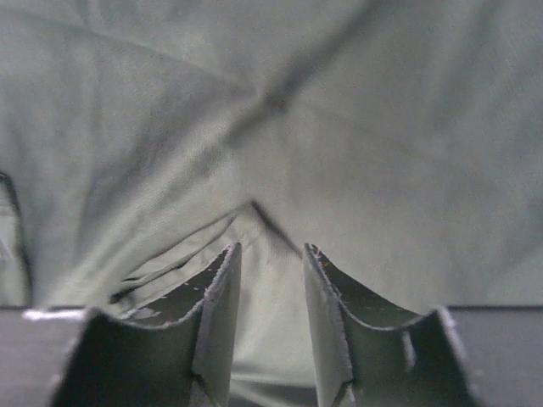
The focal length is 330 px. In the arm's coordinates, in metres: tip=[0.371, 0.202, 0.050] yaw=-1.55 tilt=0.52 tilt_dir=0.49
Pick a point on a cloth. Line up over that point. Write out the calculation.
Cloth: at (366, 131)
Spot straight below the gripper: (290, 213)
Error right in the picture ≈ 0.037 m
Error up in the picture ≈ 0.047 m
Picture right, in the arm's axes = (cos(yaw), sin(yaw)) = (cos(-1.55), sin(-1.55)) = (0.021, -1.000)
Picture up, in the arm's axes = (-sin(yaw), cos(yaw)) = (1.000, 0.021)
Move = error right · picture right + error up · picture up = 0.037 · (0.021, -1.000) + 0.047 · (1.000, 0.021) = (0.048, -0.036) m
Goal = tip + move = (0.371, 0.202) + (0.048, -0.036) = (0.419, 0.166) m
Distance to move = √(0.048² + (-0.036)²) = 0.060 m
Lined up already (within 0.02 m)? 0.060 ≥ 0.02, so no
